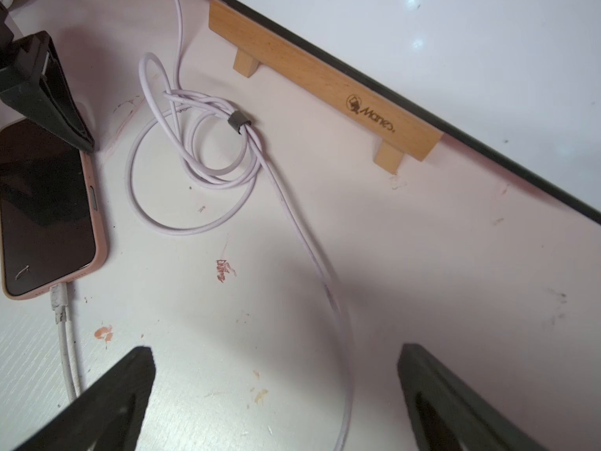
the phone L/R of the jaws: left
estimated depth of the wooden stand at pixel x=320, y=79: 183 millimeters
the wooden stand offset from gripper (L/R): right: 31 millimeters
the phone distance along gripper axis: 127 millimeters
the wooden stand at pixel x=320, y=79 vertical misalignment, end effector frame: up: 84 millimeters
